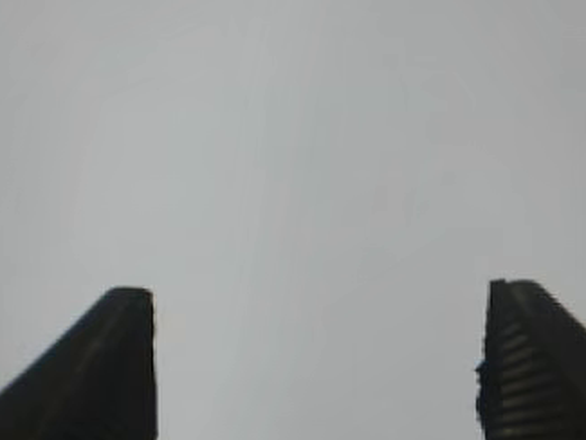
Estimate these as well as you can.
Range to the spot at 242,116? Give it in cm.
43.3 cm
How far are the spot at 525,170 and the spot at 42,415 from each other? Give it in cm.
37.4 cm
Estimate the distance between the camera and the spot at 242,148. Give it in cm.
42.4 cm
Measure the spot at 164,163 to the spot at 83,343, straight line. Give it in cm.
31.9 cm
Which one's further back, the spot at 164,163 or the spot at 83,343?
the spot at 164,163
